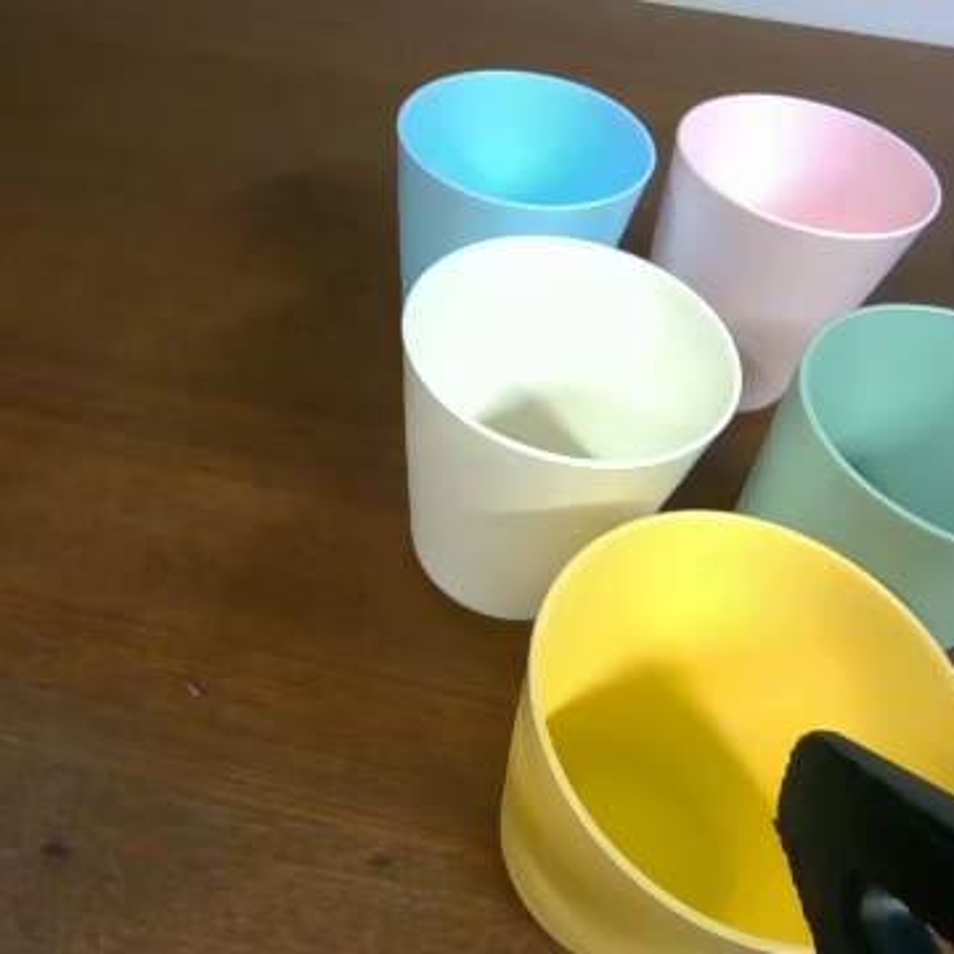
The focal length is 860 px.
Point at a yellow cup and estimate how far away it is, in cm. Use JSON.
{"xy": [724, 639], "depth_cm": 18.4}
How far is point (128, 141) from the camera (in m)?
0.394
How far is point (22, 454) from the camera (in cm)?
27.5
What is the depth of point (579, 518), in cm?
18.8
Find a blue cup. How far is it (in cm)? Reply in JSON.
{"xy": [523, 149], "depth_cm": 28.5}
